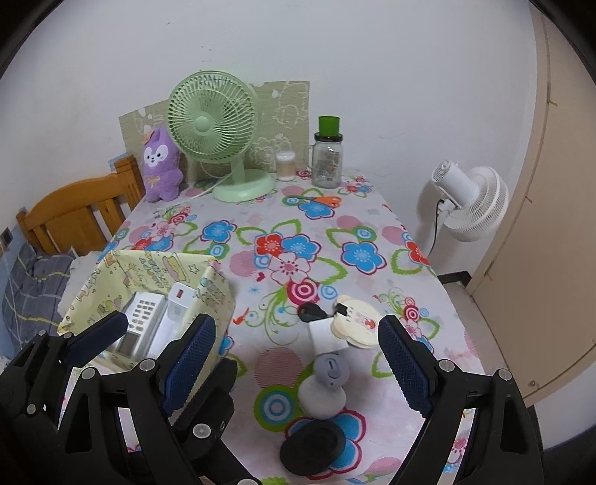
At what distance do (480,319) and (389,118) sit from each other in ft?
4.040

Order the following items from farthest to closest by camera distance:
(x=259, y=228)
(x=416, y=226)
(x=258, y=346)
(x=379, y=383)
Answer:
(x=416, y=226), (x=259, y=228), (x=258, y=346), (x=379, y=383)

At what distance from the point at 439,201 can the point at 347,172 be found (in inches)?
12.76

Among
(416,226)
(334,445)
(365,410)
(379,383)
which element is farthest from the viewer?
(416,226)

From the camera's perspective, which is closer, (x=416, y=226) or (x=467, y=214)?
(x=467, y=214)

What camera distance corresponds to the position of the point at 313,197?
55.9 cm

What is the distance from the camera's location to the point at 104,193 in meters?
0.588

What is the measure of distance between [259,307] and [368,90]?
0.651 meters

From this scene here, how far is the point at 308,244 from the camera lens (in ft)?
1.380

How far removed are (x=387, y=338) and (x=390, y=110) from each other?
2.360 feet

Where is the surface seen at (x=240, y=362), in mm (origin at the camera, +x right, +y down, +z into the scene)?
(-71, 146, 248)

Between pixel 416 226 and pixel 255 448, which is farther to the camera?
pixel 416 226

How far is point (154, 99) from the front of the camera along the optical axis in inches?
19.18

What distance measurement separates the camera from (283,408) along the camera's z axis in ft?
0.670

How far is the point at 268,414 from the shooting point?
199 millimetres

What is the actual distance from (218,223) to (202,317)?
40.0cm

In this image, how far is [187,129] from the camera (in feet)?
1.313

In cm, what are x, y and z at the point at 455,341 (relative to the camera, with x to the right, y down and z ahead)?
(22.6, 13.8, 25.0)

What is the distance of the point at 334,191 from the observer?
0.585m

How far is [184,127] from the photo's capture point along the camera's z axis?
40.0cm

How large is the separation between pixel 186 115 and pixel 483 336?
160.0cm

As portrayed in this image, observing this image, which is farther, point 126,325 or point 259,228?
point 259,228

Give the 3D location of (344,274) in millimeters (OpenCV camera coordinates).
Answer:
(75, 51, 359)
